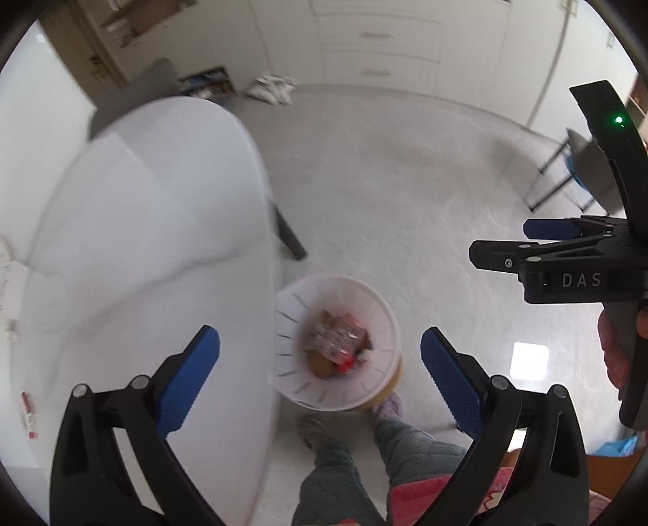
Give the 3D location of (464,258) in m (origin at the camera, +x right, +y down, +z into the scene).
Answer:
(0.635, -0.020, 0.961)

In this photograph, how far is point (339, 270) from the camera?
1.02 metres

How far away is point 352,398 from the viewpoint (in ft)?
1.53

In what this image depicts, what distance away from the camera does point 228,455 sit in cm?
18.9

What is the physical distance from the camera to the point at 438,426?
0.74 meters

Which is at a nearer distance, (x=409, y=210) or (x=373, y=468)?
(x=373, y=468)

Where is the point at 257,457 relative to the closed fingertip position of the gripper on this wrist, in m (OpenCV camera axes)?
(-0.061, 0.158, 0.056)

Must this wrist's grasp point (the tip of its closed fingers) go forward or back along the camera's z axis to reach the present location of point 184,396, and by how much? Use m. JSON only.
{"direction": "back", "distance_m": 0.056}

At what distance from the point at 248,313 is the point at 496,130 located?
1.87 meters

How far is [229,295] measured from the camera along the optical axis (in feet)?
0.83

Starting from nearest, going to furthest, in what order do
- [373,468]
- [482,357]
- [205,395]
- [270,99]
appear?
[205,395] < [373,468] < [482,357] < [270,99]

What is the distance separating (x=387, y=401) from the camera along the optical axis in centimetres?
78.2

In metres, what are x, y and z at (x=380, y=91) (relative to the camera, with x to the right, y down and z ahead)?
(0.430, -1.219, 1.420)

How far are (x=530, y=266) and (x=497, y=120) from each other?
1863mm

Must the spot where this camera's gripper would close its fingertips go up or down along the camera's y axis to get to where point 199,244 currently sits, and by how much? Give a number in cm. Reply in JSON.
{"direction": "up", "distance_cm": 5.8}

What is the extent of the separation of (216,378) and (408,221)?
102.9cm

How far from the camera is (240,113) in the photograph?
1562 mm

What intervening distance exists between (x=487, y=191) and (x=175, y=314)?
1.40 m

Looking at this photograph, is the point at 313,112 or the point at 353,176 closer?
the point at 353,176

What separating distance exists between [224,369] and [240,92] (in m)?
2.17

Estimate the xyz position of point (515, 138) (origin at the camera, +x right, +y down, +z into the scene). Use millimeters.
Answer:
(1366, -873, 1162)

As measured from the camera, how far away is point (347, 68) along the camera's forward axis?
1.30 meters

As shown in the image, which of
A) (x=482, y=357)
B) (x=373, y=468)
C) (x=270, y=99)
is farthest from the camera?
(x=270, y=99)

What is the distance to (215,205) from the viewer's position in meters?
0.30

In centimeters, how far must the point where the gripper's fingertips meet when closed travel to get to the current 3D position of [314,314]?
44.4

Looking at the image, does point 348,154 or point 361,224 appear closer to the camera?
point 361,224

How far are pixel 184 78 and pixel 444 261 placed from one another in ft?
7.97
